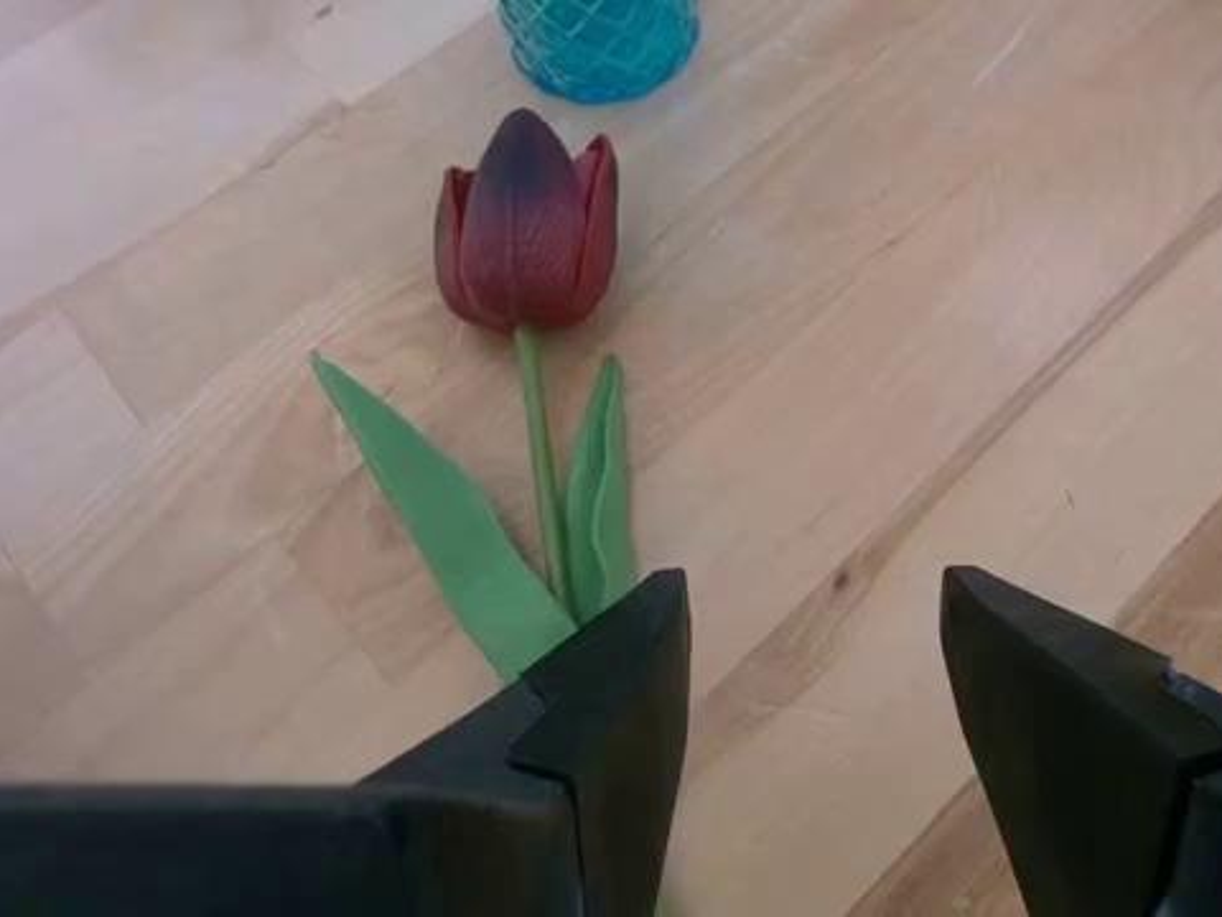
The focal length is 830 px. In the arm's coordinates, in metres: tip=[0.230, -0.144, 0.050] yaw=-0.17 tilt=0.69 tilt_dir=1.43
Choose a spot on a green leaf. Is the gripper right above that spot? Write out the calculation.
Green leaf: at (515, 622)
Spot straight below the gripper: (791, 665)
Gap right in the image ≈ -0.056 m
Gap up in the image ≈ 0.008 m
Image right, in the arm's axes = (cos(yaw), sin(yaw)) = (cos(-0.17), sin(-0.17)) = (0.986, -0.169)
Image up, in the arm's axes = (-sin(yaw), cos(yaw)) = (0.169, 0.986)
Move = gap right · image right + gap up · image up = -0.056 · (0.986, -0.169) + 0.008 · (0.169, 0.986) = (-0.054, 0.017) m
Target = tip + move = (0.230, -0.144) + (-0.054, 0.017) = (0.176, -0.127) m
Distance to move = √((-0.054)² + 0.017²) = 0.057 m
Lined up (within 0.02 m)? 0.057 ≥ 0.02, so no
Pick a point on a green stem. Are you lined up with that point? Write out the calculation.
Green stem: at (528, 342)
Spot straight below the gripper: (791, 665)
Gap right in the image ≈ -0.060 m
Gap up in the image ≈ 0.074 m
Image right, in the arm's axes = (cos(yaw), sin(yaw)) = (cos(-0.17), sin(-0.17)) = (0.986, -0.169)
Image up, in the arm's axes = (-sin(yaw), cos(yaw)) = (0.169, 0.986)
Move = gap right · image right + gap up · image up = -0.060 · (0.986, -0.169) + 0.074 · (0.169, 0.986) = (-0.047, 0.083) m
Target = tip + move = (0.230, -0.144) + (-0.047, 0.083) = (0.183, -0.061) m
Distance to move = √((-0.047)² + 0.083²) = 0.095 m
Lined up (within 0.02 m)? 0.095 ≥ 0.02, so no
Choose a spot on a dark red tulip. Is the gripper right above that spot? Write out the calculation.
Dark red tulip: at (528, 212)
Spot straight below the gripper: (791, 665)
Gap right in the image ≈ -0.055 m
Gap up in the image ≈ 0.090 m
Image right, in the arm's axes = (cos(yaw), sin(yaw)) = (cos(-0.17), sin(-0.17)) = (0.986, -0.169)
Image up, in the arm's axes = (-sin(yaw), cos(yaw)) = (0.169, 0.986)
Move = gap right · image right + gap up · image up = -0.055 · (0.986, -0.169) + 0.090 · (0.169, 0.986) = (-0.039, 0.098) m
Target = tip + move = (0.230, -0.144) + (-0.039, 0.098) = (0.191, -0.046) m
Distance to move = √((-0.039)² + 0.098²) = 0.105 m
Lined up (within 0.02 m)? 0.105 ≥ 0.02, so no
